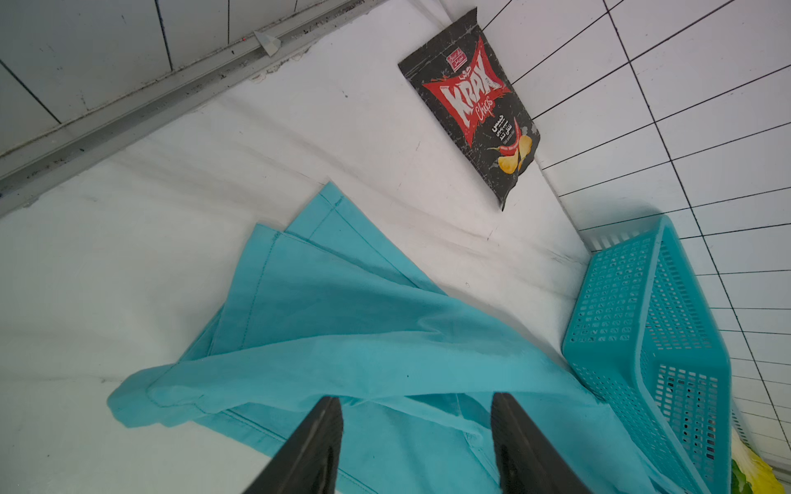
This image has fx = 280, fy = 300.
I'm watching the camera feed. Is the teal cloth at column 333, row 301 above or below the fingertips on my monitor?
Above.
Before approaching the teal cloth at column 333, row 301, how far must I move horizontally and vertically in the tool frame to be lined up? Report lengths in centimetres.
left by 5.8 / down by 5.5
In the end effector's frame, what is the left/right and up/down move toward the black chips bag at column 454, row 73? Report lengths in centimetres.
right by 6.2 / up by 11.2
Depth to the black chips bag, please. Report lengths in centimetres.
33.9
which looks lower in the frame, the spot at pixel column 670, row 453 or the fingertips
The spot at pixel column 670, row 453.
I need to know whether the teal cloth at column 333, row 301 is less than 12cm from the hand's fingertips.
No.
